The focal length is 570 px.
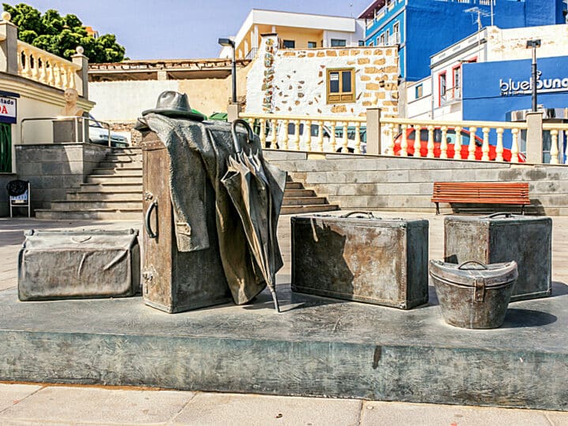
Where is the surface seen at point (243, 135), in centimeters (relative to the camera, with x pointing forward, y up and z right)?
(370, 51, -27)

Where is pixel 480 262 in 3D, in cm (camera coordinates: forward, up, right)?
(342, -30, 118)

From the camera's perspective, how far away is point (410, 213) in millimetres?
14128

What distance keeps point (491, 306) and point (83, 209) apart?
1277cm

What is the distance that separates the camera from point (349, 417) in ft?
8.47

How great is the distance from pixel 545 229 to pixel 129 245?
291 centimetres

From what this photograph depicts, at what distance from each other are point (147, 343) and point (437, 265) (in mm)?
1659

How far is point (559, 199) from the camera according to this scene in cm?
1340

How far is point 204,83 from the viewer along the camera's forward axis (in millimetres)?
31281

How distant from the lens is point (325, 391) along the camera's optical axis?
2.86 m

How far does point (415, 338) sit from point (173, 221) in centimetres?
158

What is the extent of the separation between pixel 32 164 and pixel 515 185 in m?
12.7

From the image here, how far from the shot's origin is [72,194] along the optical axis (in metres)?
15.0

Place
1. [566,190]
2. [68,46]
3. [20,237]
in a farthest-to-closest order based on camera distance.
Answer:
1. [68,46]
2. [566,190]
3. [20,237]

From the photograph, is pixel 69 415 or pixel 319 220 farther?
pixel 319 220

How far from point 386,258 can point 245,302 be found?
3.12ft

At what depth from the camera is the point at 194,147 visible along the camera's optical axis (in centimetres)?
343

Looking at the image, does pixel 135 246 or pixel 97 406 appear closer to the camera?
pixel 97 406

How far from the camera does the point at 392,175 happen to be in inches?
569

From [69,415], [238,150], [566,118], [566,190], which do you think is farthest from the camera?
[566,118]

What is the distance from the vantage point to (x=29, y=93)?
16474 mm

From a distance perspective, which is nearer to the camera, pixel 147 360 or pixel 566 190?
pixel 147 360

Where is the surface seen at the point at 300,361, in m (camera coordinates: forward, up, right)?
(2.86, -0.75, 0.08)
